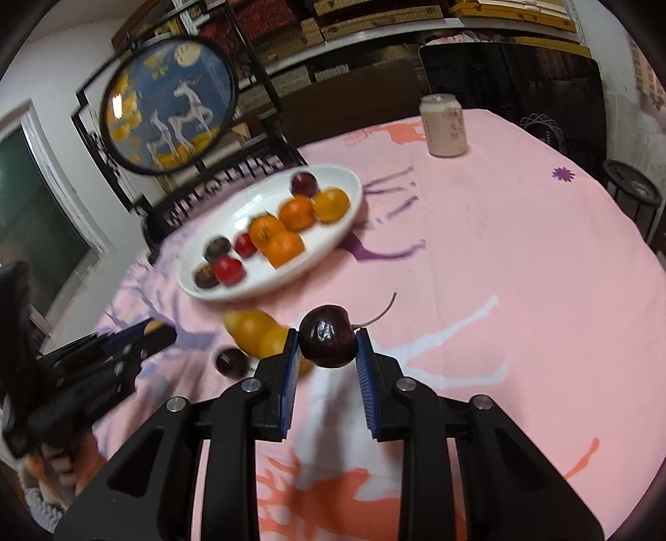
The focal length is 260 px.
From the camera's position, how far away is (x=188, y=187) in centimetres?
46.2

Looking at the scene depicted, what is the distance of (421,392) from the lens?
74mm

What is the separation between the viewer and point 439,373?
0.457 ft

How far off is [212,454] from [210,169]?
525 millimetres

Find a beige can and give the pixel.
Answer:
[443, 125]

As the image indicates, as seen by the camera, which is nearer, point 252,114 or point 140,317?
point 140,317

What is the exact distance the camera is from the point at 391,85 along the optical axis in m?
0.844

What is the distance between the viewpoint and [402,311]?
7.19 inches

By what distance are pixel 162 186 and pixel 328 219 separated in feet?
5.046

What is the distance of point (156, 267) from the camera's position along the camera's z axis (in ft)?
1.432

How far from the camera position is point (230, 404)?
0.224 feet

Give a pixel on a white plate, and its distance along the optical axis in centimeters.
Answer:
(333, 175), 33.6 centimeters

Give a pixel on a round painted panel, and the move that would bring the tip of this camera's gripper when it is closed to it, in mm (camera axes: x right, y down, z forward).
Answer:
[170,104], offset (-311, -361, 218)

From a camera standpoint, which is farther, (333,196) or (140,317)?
(140,317)

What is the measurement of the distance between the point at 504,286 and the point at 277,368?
16.6 cm

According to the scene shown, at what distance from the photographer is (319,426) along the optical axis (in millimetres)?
142

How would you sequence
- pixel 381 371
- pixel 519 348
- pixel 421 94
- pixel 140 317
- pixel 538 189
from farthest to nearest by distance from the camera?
pixel 421 94, pixel 140 317, pixel 538 189, pixel 519 348, pixel 381 371

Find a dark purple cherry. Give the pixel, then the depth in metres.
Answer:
[327,341], 0.111 metres

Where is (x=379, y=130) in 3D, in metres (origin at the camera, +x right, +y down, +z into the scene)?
(0.111, -0.314, 0.499)

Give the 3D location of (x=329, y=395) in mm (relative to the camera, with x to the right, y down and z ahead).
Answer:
(0, 82, 157)

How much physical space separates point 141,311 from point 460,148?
1.842 ft
